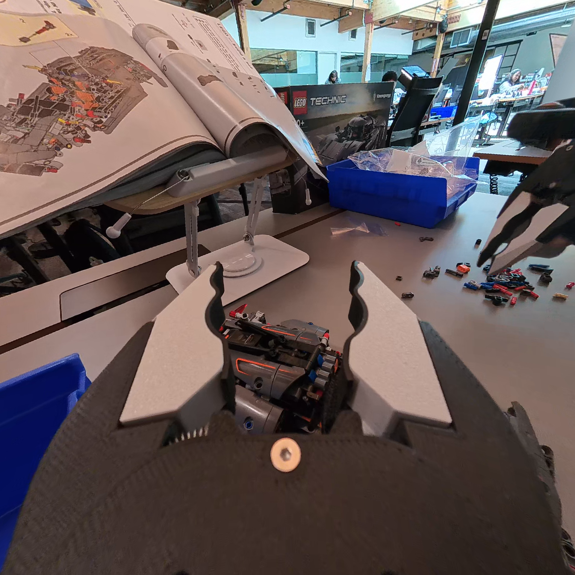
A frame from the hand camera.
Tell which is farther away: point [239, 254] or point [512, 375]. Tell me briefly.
Point [239, 254] is further away.
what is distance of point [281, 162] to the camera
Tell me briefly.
Somewhere near 0.384 m.
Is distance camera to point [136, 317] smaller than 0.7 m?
Yes
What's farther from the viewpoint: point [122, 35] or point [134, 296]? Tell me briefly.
Point [134, 296].
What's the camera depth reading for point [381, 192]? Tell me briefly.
It's roughly 0.538 m from the lens.
